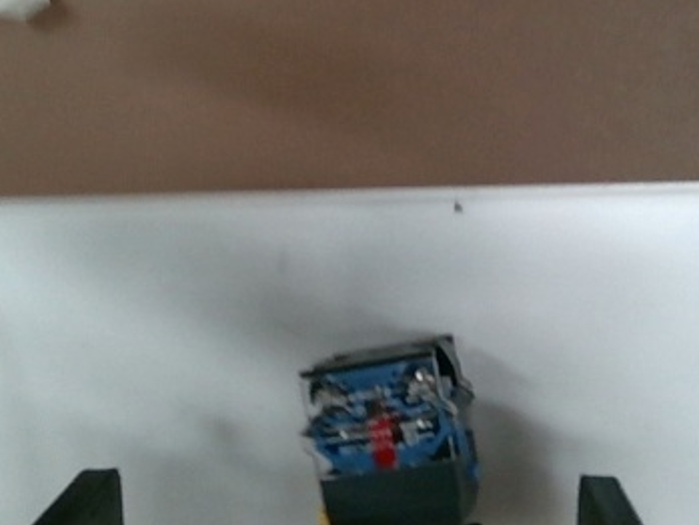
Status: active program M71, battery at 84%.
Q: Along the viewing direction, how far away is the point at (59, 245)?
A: Approximately 22.2 centimetres.
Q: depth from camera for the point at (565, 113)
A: Approximately 38.5 centimetres.
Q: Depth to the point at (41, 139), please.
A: Approximately 47.1 centimetres.
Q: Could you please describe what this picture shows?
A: A small boxy object with a blue, red and metallic face and dark casing sits on a white surface beside a brown area, with dark gripper tips at the lower corners.
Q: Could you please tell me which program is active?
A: The active program is M71.
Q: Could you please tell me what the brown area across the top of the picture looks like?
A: A plain brown surface
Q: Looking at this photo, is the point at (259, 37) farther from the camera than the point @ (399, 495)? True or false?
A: True.
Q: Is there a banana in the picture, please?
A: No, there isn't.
